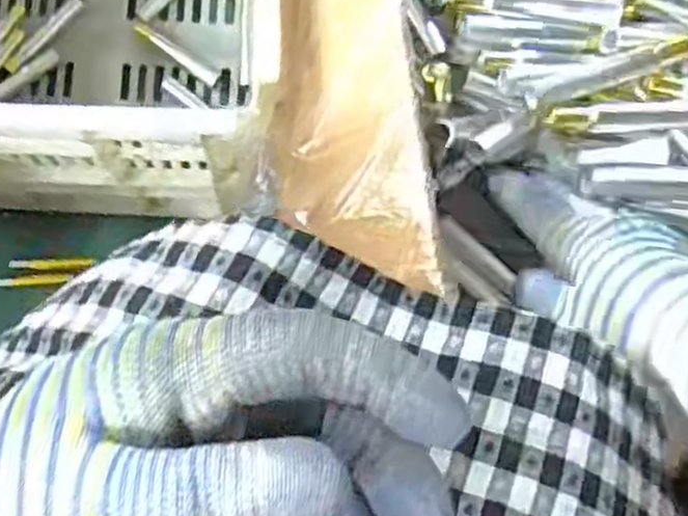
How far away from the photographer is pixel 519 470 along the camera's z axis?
0.286 meters

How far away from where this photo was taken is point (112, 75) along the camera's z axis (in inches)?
25.77

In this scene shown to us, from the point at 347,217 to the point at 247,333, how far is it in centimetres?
20.7

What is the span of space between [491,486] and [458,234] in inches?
7.43

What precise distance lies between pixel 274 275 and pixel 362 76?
173 millimetres

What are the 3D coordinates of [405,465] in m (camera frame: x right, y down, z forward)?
(0.015, 0.054, 0.215)

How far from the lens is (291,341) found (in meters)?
0.201

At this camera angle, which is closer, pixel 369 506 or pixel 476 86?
pixel 369 506

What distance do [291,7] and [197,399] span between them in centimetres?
33.1

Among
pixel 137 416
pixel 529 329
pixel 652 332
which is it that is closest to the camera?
pixel 137 416

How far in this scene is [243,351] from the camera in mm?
199

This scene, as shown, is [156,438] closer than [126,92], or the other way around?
[156,438]

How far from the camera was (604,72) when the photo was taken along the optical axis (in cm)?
43.0

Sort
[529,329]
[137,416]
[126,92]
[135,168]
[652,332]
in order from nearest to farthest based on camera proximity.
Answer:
[137,416], [529,329], [652,332], [135,168], [126,92]

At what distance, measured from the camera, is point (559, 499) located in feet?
0.932

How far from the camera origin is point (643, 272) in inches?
14.31

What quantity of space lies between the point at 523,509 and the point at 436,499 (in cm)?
7.7

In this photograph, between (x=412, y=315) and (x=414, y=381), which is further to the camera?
(x=412, y=315)

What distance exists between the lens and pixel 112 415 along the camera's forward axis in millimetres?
195

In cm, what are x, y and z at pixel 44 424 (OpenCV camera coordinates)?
(-7.5, 4.1, 19.1)

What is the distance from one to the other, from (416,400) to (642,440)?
0.492ft

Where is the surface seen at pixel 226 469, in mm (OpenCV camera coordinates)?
(-28, 49, 185)

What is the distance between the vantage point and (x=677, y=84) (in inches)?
17.53
